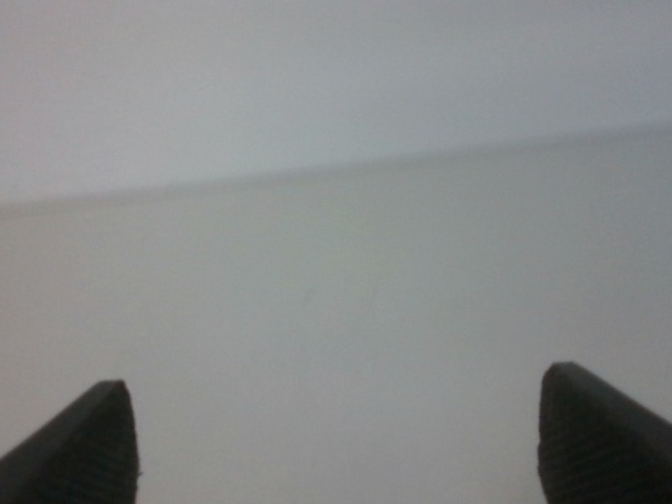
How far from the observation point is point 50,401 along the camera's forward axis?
0.494 metres

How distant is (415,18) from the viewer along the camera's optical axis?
0.471 metres

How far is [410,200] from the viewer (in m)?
0.559

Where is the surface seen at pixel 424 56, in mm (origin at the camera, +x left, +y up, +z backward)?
(-66, 147, -501)

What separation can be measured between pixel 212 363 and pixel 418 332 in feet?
0.511

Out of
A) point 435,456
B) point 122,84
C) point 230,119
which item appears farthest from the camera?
point 230,119

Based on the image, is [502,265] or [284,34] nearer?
[284,34]

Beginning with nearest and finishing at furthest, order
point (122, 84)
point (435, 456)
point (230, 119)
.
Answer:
point (435, 456) → point (122, 84) → point (230, 119)

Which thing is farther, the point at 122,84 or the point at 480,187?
the point at 480,187

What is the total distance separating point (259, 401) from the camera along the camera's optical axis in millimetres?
478

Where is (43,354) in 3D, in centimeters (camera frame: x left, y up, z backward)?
(22.8, -8.0, -51.7)

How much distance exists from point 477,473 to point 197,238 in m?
0.289

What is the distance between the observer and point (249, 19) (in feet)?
1.495

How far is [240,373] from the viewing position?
49.1cm

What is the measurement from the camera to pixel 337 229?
551mm

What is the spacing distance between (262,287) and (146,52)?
194mm

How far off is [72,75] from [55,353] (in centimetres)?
21.1

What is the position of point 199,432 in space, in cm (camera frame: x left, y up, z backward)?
(9.7, -12.8, -47.0)

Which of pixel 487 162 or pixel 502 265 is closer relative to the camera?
pixel 502 265

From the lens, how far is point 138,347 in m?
0.512

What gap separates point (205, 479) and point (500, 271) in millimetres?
265

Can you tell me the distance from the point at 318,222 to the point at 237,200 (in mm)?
77

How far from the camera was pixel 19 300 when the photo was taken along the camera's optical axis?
0.546 metres
